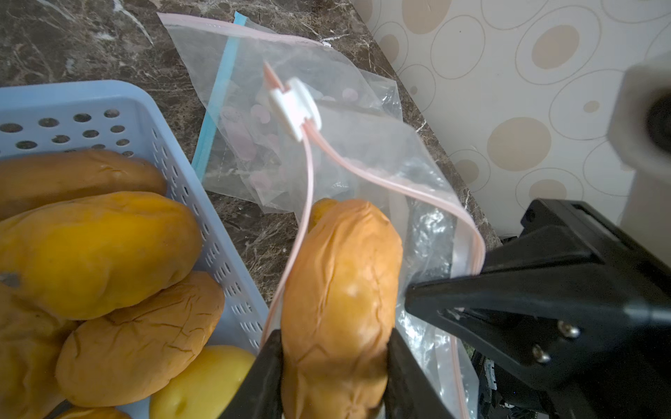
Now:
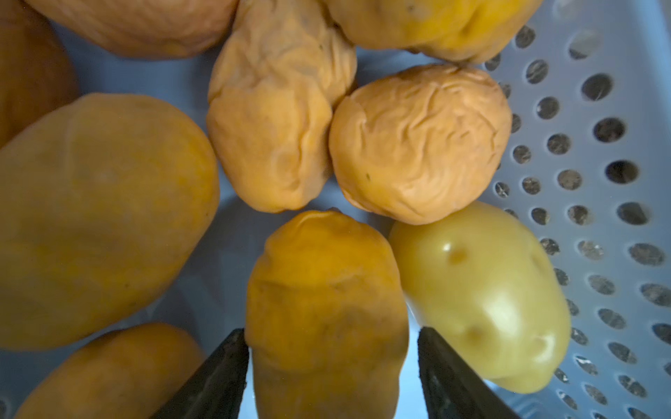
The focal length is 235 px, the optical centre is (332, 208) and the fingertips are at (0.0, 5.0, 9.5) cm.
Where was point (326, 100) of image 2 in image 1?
[49, 344]
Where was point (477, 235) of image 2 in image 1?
[195, 386]
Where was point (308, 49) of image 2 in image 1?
[23, 321]
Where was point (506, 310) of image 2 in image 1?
out of view
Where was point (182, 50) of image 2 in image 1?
out of view
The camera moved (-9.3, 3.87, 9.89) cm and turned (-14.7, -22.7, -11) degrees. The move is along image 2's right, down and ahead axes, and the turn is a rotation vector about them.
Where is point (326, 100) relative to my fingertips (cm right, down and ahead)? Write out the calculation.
In image 1: (49, 344)
Lens distortion: small, but non-square pixels can throw off triangulation
Depth: about 8.3 cm
Right of the camera: about -0.2 cm
Down from the camera: about -3.6 cm
From the fingertips = (right, down, depth) - fingertips = (-0.2, -3.6, 8.3) - (0.0, 5.0, 9.5) = (-0.2, -8.6, -1.2) cm
Between the fingers? no
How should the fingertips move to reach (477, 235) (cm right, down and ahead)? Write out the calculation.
In image 1: (195, 386)
Lens distortion: small
Corrected for the turn = (195, 386) rotated by (14.7, 22.7, 11) degrees = (292, 275)
Shift in x = 292 - 477 = -185 px
Pixels from centre = 292 - 332 = -40 px
Depth = (focal length * move right - pixels from centre * move ahead) / shift = (235 * (-9.3) - (-40) * 9.89) / (-185) = (-2185.5 - (-395.6)) / (-185) = -1789.9 / (-185) = 9.7 cm
Right of the camera = (x - centre x) * depth / focal length = (477 - 332) * 9.7 / 235 = 6.0 cm
Down from the camera = (y - centre y) * depth / focal length = (235 - 208) * 9.7 / 235 = 1.1 cm
From the fingertips = (right, down, depth) - fingertips = (6.0, 1.1, 9.7) - (0.0, 5.0, 9.5) = (6.0, -3.9, 0.2) cm
Between the fingers? no
